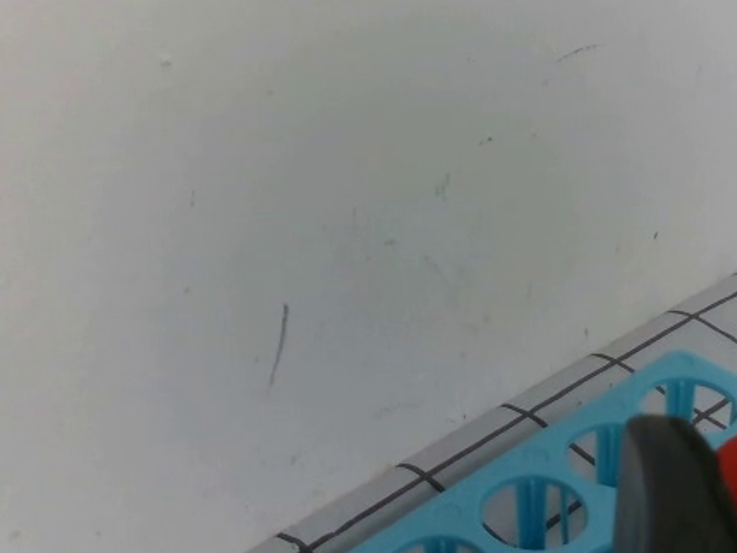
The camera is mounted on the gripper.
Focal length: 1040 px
<question>Figure out the depth difference between the spot at pixel (669,296) and the closer spot at pixel (406,267)
Options: 20 cm | 39 cm | 10 cm</question>
<answer>10 cm</answer>
<question>how far apart the spot at pixel (406,267) and the spot at pixel (327,74)
Options: 7 cm | 4 cm | 13 cm</question>
<answer>7 cm</answer>
<question>Using depth, how far is the spot at pixel (244,205) from the spot at pixel (380,165), in centimeters? Round it.</question>
<answer>5 cm</answer>
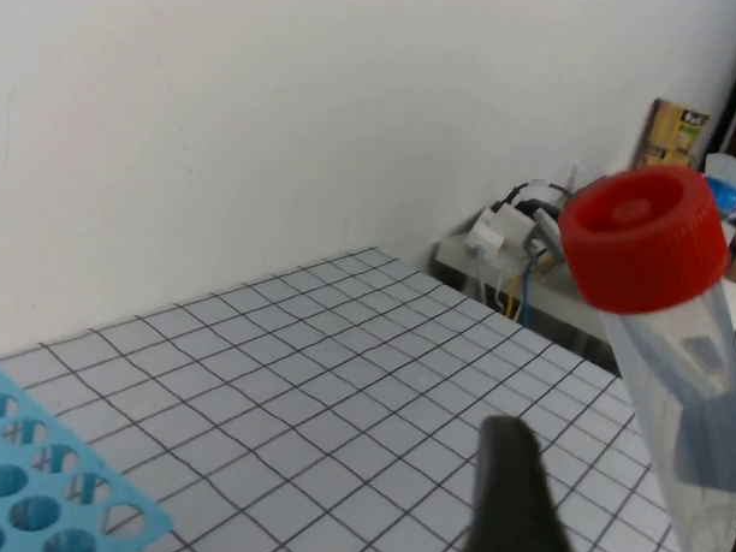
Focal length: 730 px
<question>Figure out the depth difference between the spot at pixel (540,221) and the closer spot at pixel (583,387)
Options: 8 cm | 17 cm | 4 cm | 36 cm</question>
<answer>36 cm</answer>
<question>how far apart the spot at pixel (383,9) and the spot at pixel (159,373)
Options: 44 cm | 22 cm | 175 cm | 88 cm</question>
<answer>44 cm</answer>
<question>Using depth, how far is the spot at pixel (613,69) from the spot at pixel (580,114)?
Options: 12 cm | 19 cm</question>
<answer>12 cm</answer>
